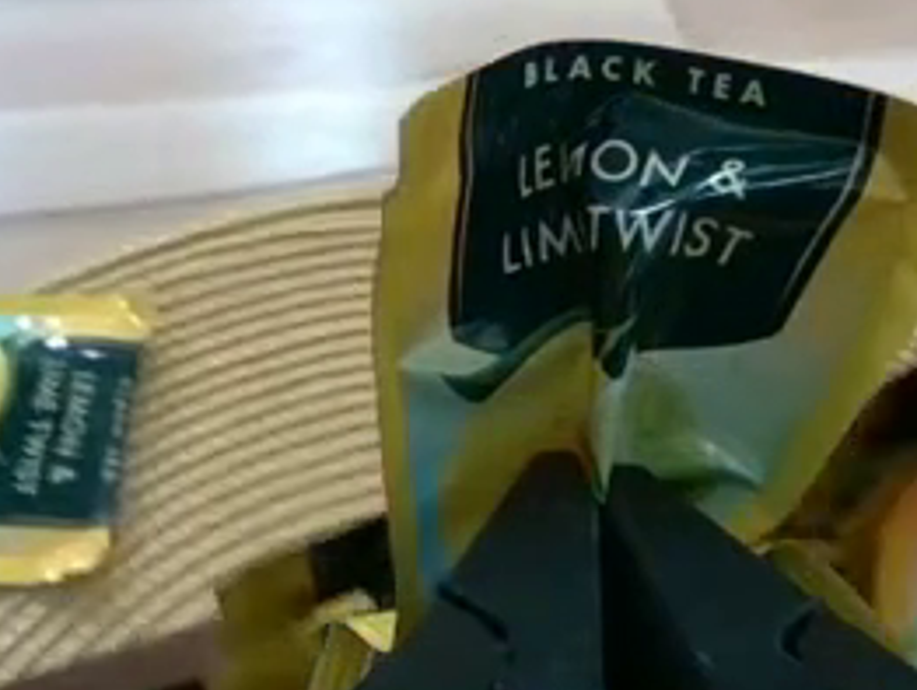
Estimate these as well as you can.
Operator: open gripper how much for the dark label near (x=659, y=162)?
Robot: approximately 0.033 m
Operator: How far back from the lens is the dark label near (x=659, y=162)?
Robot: approximately 0.098 m
